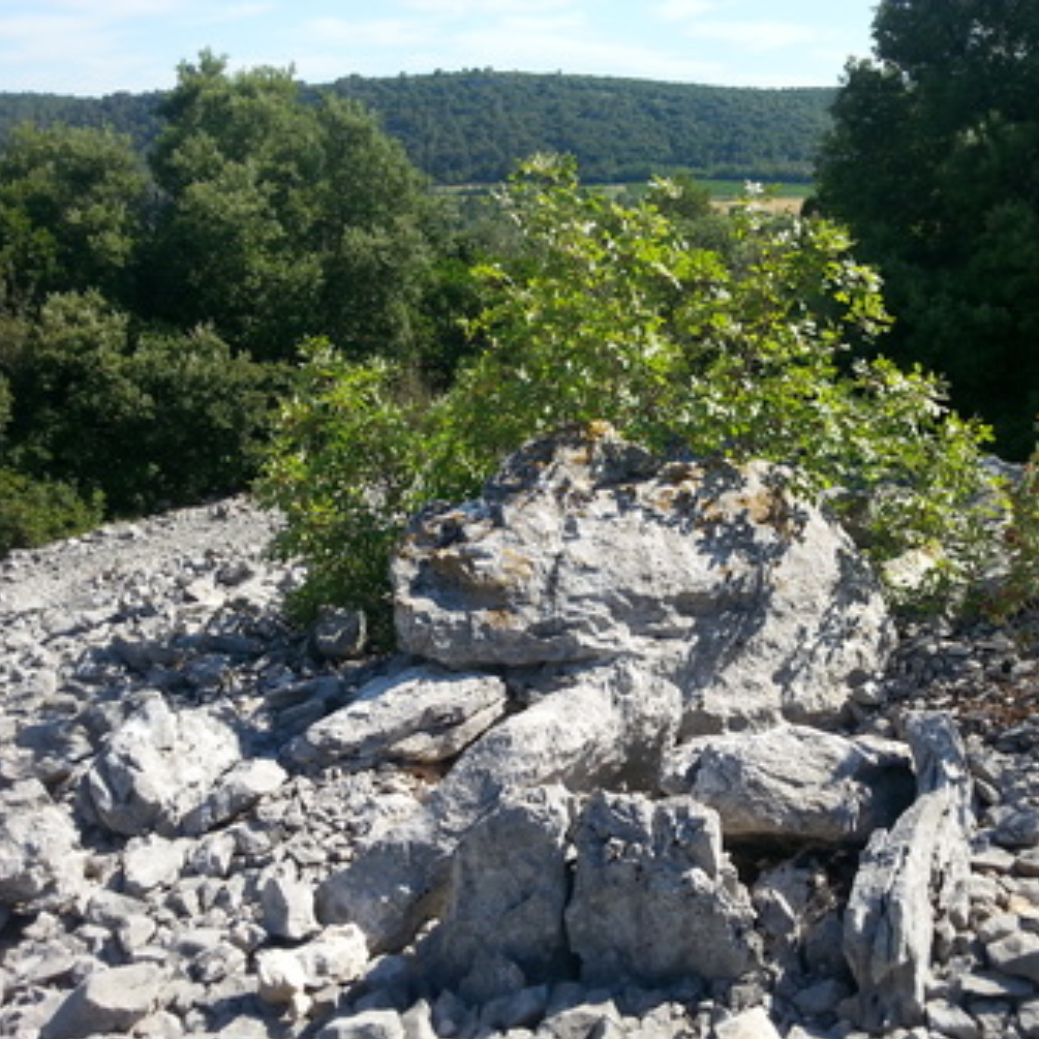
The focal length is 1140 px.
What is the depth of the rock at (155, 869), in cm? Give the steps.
Endpoints: (120, 860), (186, 860)
Physical size ≈ 27.0 cm
Size in the image = 186 − 120 = 66 px
Depth = focal length × physical size ÷ size in the image = 1140 × 27.0 ÷ 66 = 466.4 cm
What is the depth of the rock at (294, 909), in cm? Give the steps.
Endpoints: (289, 878), (289, 941)
Physical size ≈ 23.4 cm
Size in the image = 941 − 878 = 63 px
Depth = focal length × physical size ÷ size in the image = 1140 × 23.4 ÷ 63 = 423.4 cm
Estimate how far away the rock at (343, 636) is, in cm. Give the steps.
Endpoints: (313, 633), (367, 633)
Physical size ≈ 30.6 cm
Size in the image = 367 − 313 = 54 px
Depth = focal length × physical size ÷ size in the image = 1140 × 30.6 ÷ 54 = 646.0 cm
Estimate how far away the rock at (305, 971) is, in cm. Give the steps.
Endpoints: (257, 988), (368, 948)
Physical size ≈ 40.7 cm
Size in the image = √((368 − 257)² + (988 − 948)²) = 118 px
Depth = focal length × physical size ÷ size in the image = 1140 × 40.7 ÷ 118 = 393.2 cm
